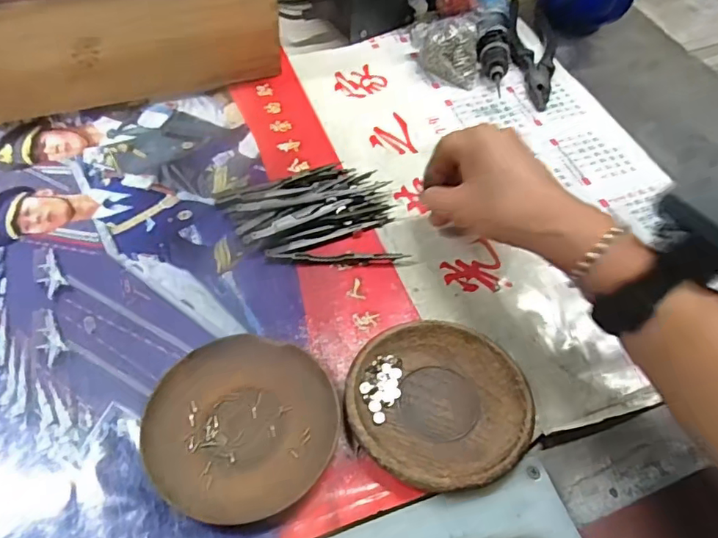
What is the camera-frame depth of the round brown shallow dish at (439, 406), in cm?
33.8
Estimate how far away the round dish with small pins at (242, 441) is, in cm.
32.6
